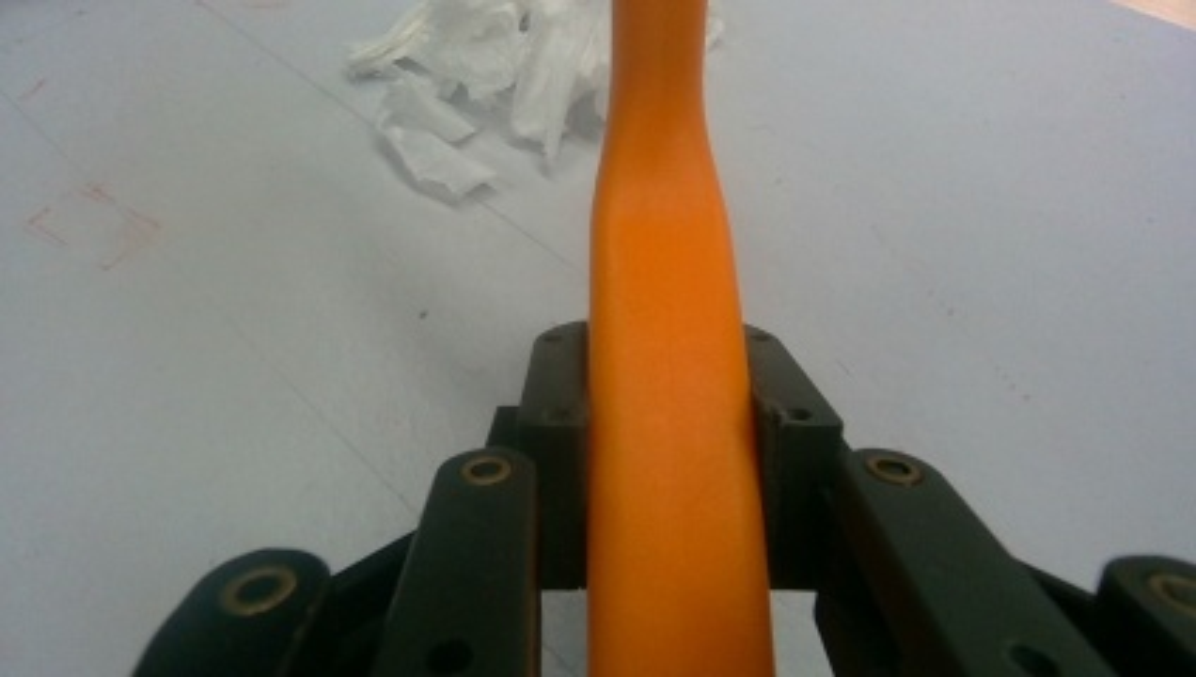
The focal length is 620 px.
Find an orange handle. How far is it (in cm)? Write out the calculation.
Position in the image: (664, 424)
Edges: (588, 338), (743, 338)
Size in pixels = 743 - 588 = 155 px
Real size ~ 2.2 cm
Depth = focal length * real size / size in pixels = 620 * 2.2 / 155 = 8.8 cm
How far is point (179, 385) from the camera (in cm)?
18.9
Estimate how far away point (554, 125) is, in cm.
23.6
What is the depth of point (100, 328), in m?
0.199
